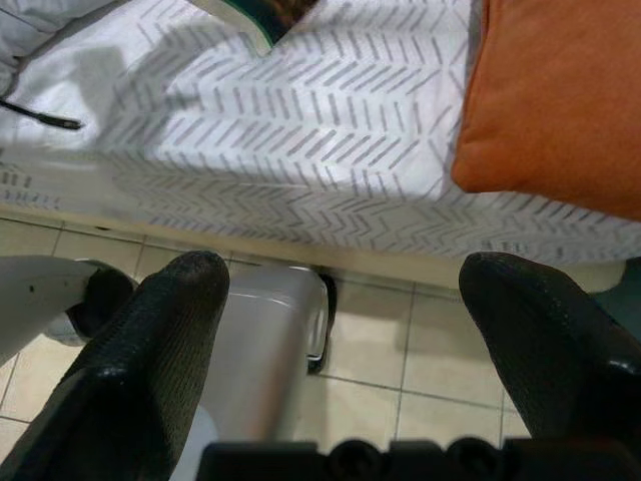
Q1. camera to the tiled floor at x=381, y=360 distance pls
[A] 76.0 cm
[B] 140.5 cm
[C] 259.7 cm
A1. A

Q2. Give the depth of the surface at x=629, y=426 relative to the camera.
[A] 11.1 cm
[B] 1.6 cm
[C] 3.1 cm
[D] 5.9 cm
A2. D

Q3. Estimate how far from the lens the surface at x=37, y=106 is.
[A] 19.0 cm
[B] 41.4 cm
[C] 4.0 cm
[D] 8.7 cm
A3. B

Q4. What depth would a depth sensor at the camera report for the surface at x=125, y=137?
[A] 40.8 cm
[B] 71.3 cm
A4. A

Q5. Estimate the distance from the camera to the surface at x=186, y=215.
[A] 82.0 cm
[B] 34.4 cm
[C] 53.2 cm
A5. C

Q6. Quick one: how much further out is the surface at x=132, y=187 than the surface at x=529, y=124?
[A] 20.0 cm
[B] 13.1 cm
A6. A

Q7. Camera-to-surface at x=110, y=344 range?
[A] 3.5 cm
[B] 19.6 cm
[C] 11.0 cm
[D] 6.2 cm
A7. D

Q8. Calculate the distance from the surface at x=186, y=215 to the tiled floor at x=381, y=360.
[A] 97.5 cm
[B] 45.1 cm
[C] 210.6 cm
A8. B

